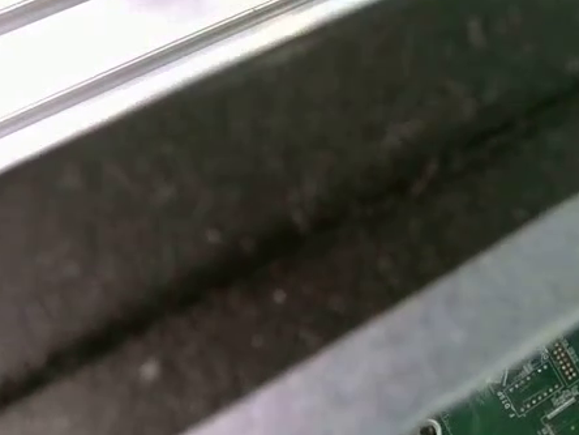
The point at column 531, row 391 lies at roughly 17.1 cm from the camera.
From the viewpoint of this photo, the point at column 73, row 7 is 20.8 cm away.
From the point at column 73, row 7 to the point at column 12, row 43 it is 2.7 cm.
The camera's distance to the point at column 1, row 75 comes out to 20.0 cm.
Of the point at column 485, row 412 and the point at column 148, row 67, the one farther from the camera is the point at column 148, row 67.
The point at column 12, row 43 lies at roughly 20.3 cm from the camera.
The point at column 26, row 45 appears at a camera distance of 20.3 cm.
